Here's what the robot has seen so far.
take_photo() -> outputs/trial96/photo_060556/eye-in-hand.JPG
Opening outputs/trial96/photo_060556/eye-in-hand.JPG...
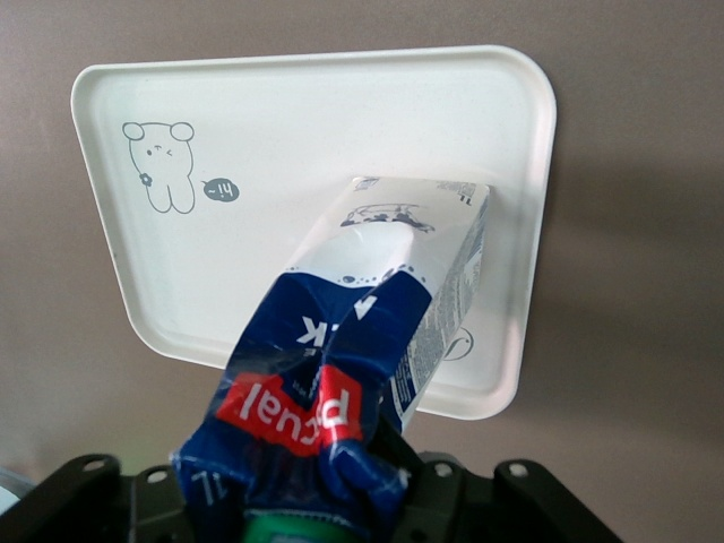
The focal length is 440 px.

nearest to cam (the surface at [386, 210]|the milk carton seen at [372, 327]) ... the milk carton seen at [372, 327]
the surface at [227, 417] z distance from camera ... 4.0 inches
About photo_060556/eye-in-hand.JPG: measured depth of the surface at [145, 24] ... 10.6 inches
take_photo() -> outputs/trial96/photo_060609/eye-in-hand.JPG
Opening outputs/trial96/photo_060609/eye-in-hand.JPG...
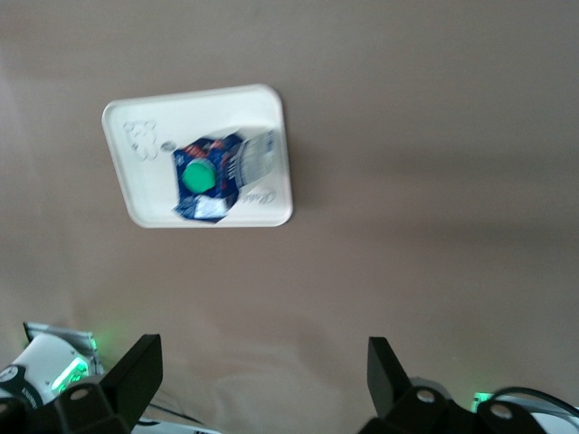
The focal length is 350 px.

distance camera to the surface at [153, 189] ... 24.4 inches
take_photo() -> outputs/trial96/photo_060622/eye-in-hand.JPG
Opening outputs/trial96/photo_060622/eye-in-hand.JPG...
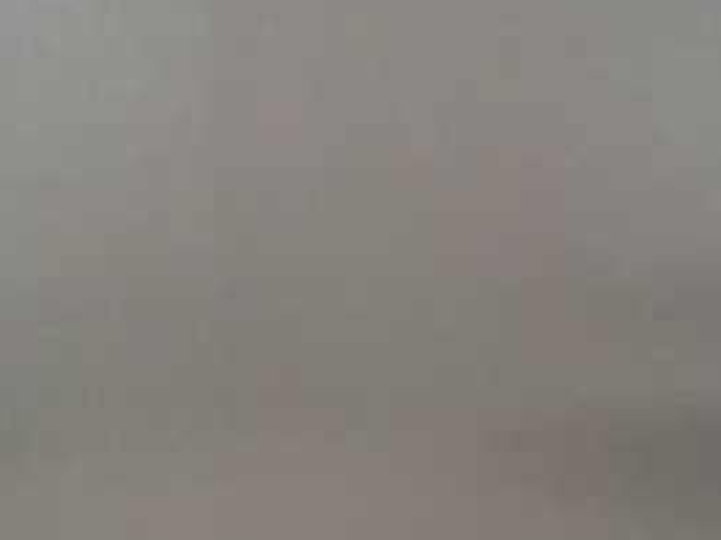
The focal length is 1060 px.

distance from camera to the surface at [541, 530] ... 23.2 inches
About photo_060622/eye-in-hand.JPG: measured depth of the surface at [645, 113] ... 21.7 inches
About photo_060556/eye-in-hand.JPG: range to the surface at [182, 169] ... 11.8 inches
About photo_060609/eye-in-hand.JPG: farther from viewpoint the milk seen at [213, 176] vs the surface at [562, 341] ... the surface at [562, 341]
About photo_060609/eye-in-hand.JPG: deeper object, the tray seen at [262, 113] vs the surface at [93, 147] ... the surface at [93, 147]
